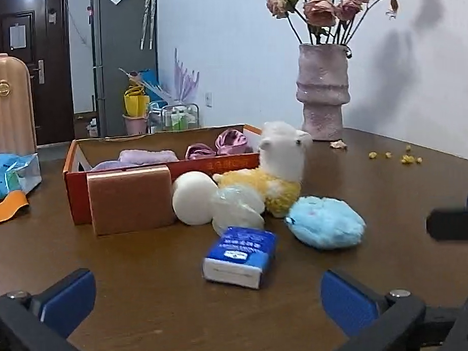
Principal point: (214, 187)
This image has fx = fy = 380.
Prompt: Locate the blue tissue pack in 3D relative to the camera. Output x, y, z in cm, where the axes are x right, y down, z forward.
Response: (2.6, 6.8, 32.5)

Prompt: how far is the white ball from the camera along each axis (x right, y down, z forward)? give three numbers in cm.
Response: (-1.8, 2.0, 43.7)

